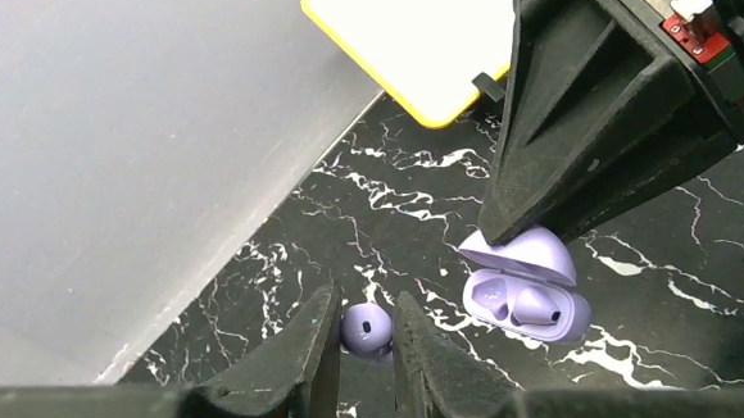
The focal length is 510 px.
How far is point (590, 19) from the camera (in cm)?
16.5
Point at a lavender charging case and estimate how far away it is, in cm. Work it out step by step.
Pixel: (524, 295)
Endpoints: (521, 234), (528, 334)
Apparent size = √((528 − 521)² + (334 − 234)²) = 100 px
Real size ≈ 3.7 cm
Depth = focal length × real size ÷ apparent size = 510 × 3.7 ÷ 100 = 18.9 cm
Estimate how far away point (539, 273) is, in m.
0.174
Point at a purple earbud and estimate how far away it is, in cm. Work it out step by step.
Pixel: (366, 330)
Endpoints: (366, 303), (366, 359)
Apparent size = 359 − 303 = 56 px
Real size ≈ 1.6 cm
Depth = focal length × real size ÷ apparent size = 510 × 1.6 ÷ 56 = 14.6 cm
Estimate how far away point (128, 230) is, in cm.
52.8
